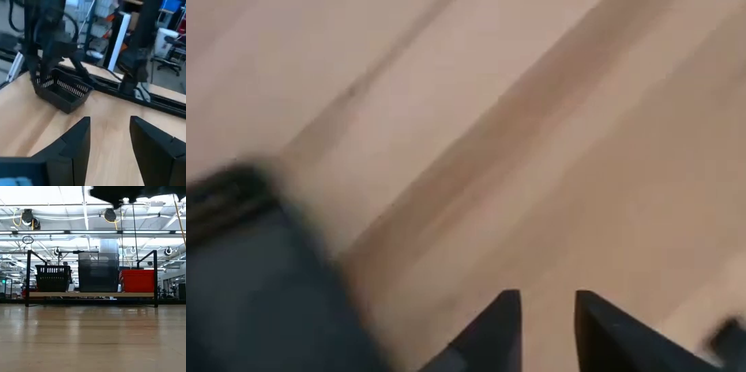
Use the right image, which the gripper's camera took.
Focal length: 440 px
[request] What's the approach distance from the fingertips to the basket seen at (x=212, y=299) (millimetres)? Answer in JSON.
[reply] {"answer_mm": 73}
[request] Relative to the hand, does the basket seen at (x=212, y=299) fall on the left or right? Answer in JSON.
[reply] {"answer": "left"}
